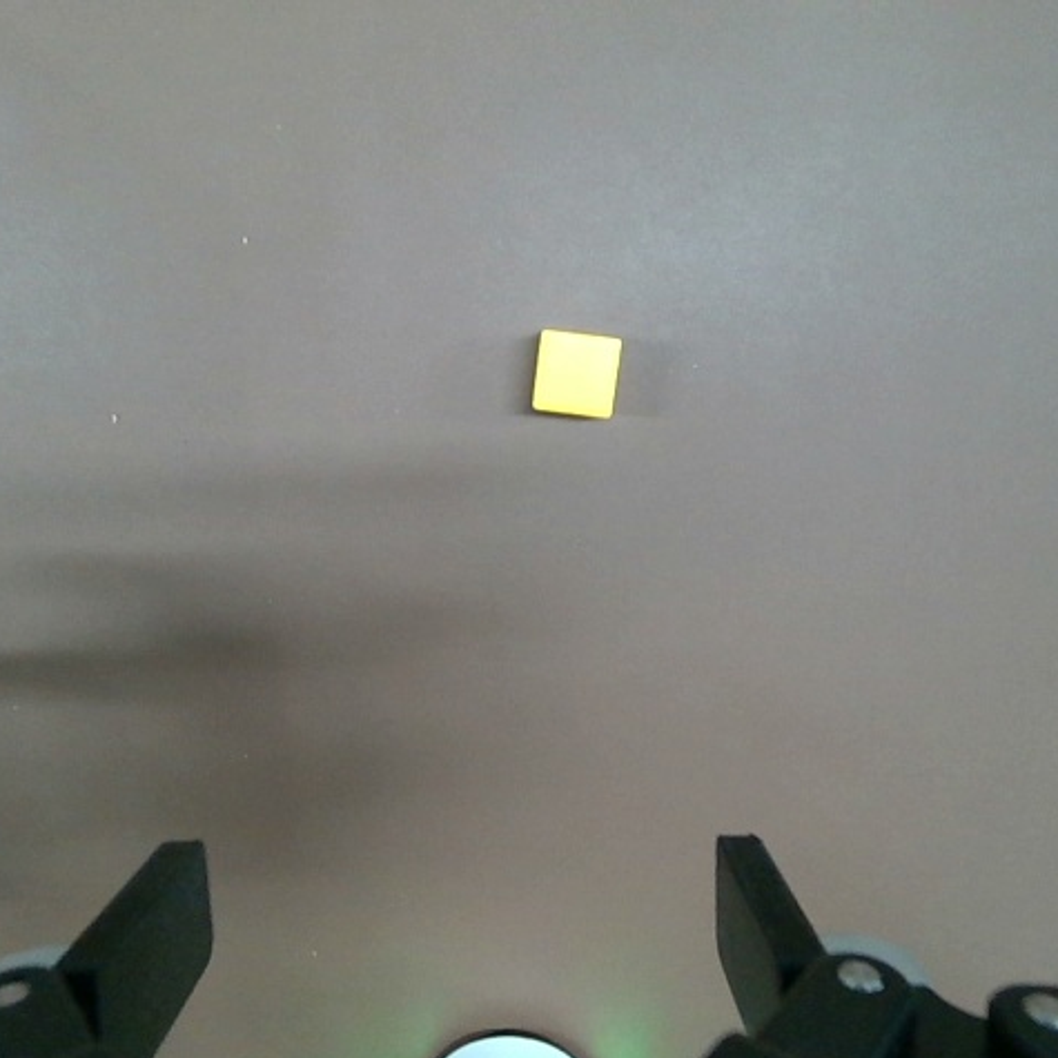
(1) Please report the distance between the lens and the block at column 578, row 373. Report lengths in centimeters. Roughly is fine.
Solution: 54 cm.
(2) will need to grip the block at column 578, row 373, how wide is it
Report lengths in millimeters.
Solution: 52 mm.
